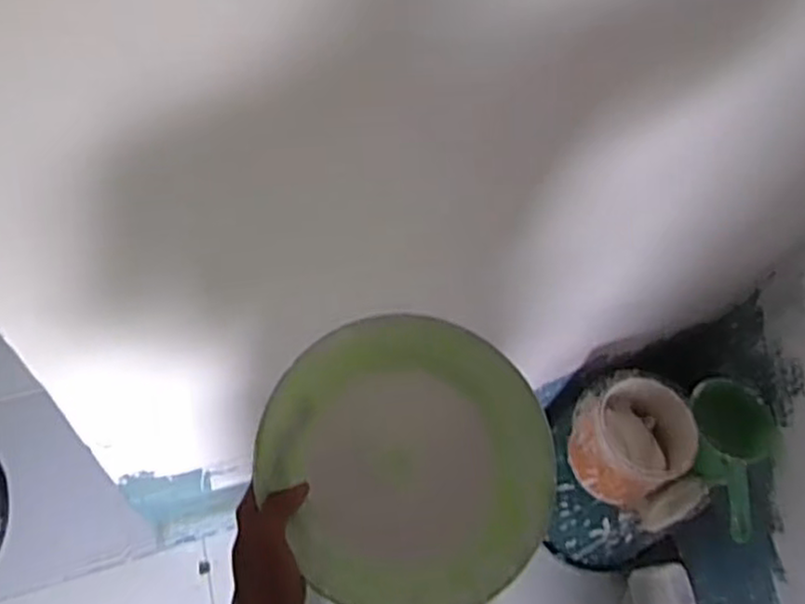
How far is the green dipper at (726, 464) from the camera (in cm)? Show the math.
Opposite edges: (731, 378), (741, 544)
True size: about 27.1 cm
Apparent size = sqrt((741 - 731)^2 + (544 - 378)^2) = 166 px
Focal length: about 700 px
Depth = focal length * true size / apparent size = 700 * 27.1 / 166 = 114.3 cm
